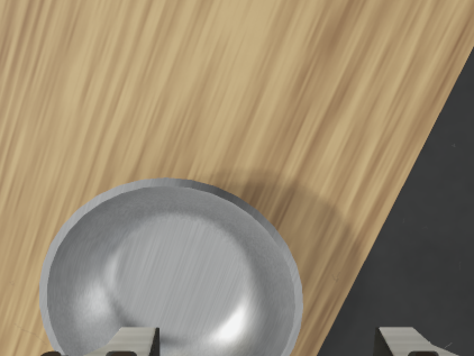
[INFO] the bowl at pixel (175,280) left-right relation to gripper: Left.
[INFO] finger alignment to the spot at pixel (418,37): 2 inches to the right / 3 inches up.
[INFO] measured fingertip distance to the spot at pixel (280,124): 4 inches.
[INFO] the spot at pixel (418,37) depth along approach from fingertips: 4 inches.
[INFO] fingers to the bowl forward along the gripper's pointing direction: 4 inches.
